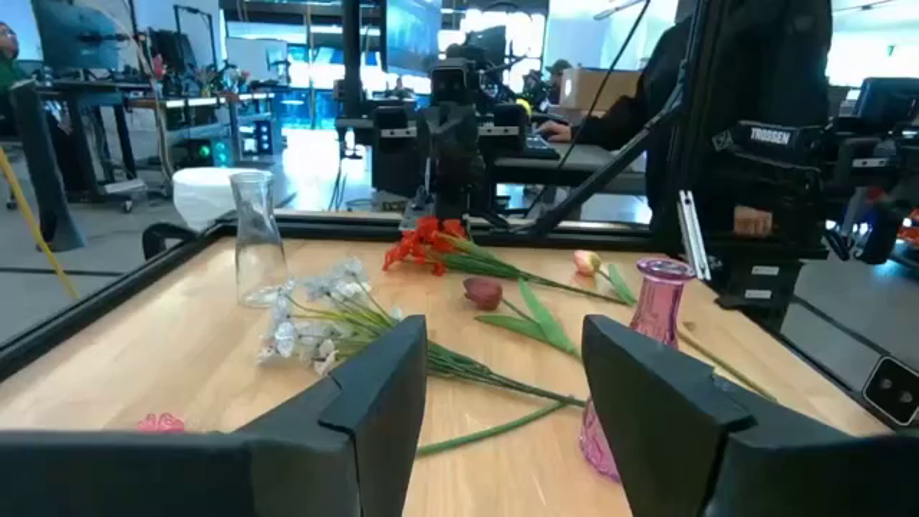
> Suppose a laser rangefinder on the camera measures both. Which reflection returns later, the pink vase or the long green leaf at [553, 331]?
the long green leaf
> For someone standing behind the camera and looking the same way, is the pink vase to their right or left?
right
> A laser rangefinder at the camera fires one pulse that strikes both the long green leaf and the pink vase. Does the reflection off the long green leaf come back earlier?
no
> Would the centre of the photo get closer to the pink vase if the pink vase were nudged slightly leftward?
yes
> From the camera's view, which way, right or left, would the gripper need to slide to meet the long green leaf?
right
